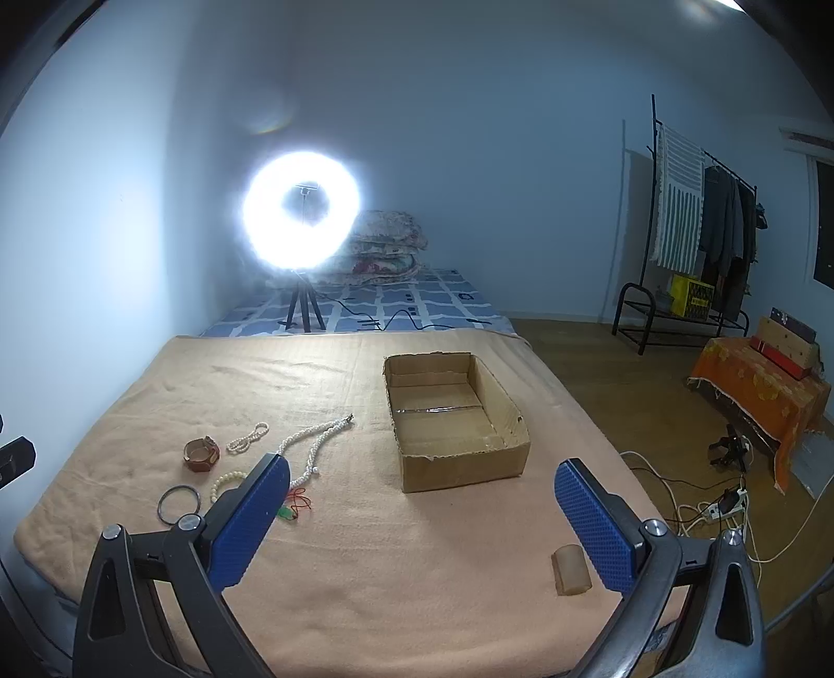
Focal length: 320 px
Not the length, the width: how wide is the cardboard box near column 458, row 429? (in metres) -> Roughly 0.176 metres.
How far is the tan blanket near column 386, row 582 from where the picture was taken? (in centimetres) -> Roughly 25.4 centimetres.
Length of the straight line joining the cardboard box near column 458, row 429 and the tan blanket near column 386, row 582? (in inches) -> It's about 9.9 inches.
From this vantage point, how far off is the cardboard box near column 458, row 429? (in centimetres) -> It's 46.0 centimetres away.
